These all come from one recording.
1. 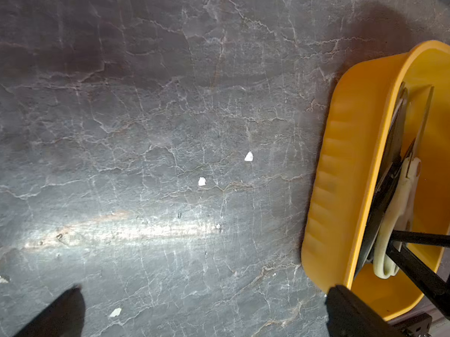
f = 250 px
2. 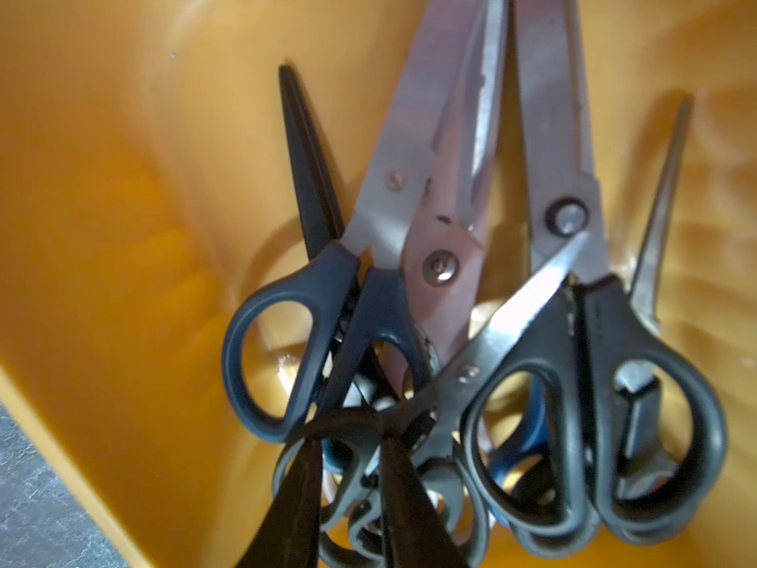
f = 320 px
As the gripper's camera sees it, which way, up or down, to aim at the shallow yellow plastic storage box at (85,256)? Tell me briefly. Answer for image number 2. Up in the wrist-cam view.
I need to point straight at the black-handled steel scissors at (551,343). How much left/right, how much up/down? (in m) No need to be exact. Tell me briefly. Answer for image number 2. Needs 0.05 m right and 0.04 m up to point at the black-handled steel scissors at (551,343).
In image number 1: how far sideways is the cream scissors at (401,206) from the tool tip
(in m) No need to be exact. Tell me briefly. I'd say 0.20 m right.
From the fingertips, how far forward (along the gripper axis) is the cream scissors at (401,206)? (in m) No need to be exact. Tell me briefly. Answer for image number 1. Estimated 0.15 m.
